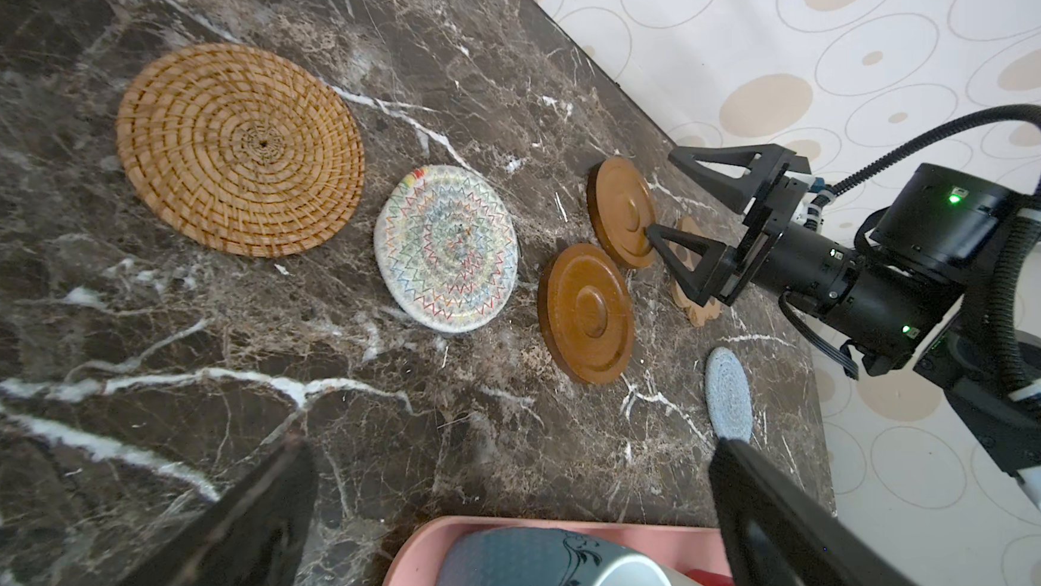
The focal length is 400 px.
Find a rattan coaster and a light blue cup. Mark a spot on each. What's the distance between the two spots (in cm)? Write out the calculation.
Rattan coaster: at (238, 137), depth ≈ 20.1 cm
Light blue cup: at (509, 560), depth ≈ 18.0 cm
Difference in the image plane ≈ 22.7 cm
Depth difference = 20.1 - 18.0 = 2.1 cm
Distance = √(difference in the image plane² + depth difference²) = √(22.7² + 2.1²) = 22.8 cm
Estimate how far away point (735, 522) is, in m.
0.086
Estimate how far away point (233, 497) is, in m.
0.073
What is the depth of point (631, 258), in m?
0.390
